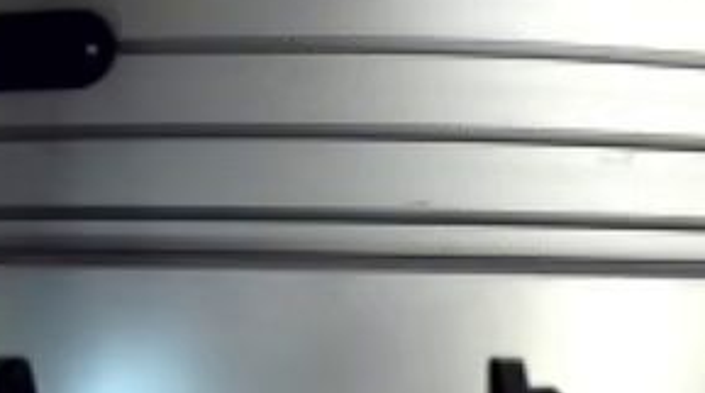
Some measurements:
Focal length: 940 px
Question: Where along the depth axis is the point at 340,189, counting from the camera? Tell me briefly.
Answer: The depth of the point at 340,189 is 54.5 cm.

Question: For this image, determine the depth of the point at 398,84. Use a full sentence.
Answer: Relative to the camera, the point at 398,84 sits at a depth of 52.7 cm.

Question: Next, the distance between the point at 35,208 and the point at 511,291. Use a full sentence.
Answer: The 3D distance between the point at 35,208 and the point at 511,291 comes to 29.6 cm.

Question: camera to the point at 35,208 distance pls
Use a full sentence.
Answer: The distance from the camera to the point at 35,208 comes out to 55.9 cm.

